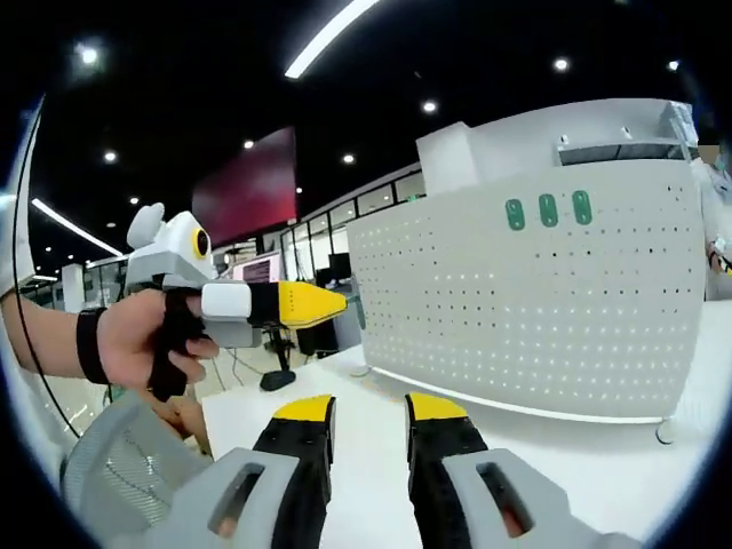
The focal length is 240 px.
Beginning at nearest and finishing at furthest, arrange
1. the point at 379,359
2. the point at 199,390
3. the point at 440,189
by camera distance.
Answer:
the point at 379,359, the point at 199,390, the point at 440,189

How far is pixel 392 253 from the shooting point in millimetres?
480

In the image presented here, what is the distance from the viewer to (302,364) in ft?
8.43

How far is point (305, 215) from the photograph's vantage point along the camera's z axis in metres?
5.87

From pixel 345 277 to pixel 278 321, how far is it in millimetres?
2921

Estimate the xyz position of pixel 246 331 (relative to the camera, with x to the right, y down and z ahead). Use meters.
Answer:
(-0.082, 0.032, 0.144)

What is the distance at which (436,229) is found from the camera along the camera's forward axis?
1.297 feet

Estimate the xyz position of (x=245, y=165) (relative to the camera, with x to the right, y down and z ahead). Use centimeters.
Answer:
(-45.4, -42.8, 71.8)

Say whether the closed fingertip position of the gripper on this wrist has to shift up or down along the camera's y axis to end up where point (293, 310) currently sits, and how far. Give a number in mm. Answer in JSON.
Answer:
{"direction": "up", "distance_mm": 38}

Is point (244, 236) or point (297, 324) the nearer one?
point (297, 324)

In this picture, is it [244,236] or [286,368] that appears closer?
[244,236]

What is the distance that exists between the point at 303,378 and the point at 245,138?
10.617 ft

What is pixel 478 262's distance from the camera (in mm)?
346

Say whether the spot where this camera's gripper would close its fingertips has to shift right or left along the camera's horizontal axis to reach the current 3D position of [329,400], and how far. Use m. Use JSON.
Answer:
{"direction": "left", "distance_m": 0.028}

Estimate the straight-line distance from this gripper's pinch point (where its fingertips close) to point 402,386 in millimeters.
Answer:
405

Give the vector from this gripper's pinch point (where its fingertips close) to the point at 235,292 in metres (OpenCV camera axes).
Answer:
(-0.094, -0.050, 0.003)

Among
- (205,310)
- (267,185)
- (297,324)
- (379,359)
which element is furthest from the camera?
(267,185)

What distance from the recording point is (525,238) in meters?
0.28

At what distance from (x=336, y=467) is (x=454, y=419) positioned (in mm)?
288

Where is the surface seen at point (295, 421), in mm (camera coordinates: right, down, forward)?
(-26, 48, 72)

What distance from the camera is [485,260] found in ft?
1.11

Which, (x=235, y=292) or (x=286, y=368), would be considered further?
(x=286, y=368)

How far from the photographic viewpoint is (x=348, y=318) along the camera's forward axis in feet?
8.24

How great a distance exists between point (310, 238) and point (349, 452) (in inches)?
239.69

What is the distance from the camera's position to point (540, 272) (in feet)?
0.90

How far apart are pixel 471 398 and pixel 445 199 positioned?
36.0cm

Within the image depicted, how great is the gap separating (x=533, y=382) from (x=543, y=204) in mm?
266
